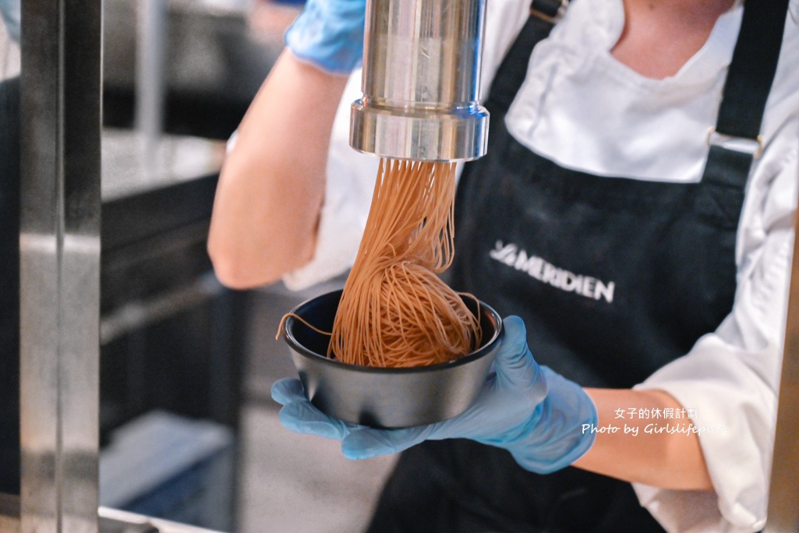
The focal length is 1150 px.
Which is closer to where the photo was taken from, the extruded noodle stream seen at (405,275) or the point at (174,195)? The extruded noodle stream seen at (405,275) is closer to the camera.
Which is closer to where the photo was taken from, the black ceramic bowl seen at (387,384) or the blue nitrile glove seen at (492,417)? The black ceramic bowl is closer to the camera.
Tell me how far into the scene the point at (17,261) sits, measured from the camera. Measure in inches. Estimated at 32.4 in.
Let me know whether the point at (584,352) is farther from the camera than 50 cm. yes
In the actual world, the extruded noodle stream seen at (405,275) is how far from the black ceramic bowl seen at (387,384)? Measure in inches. Roughly 4.3 in.
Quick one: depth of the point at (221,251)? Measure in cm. It's about 116.8 cm away.
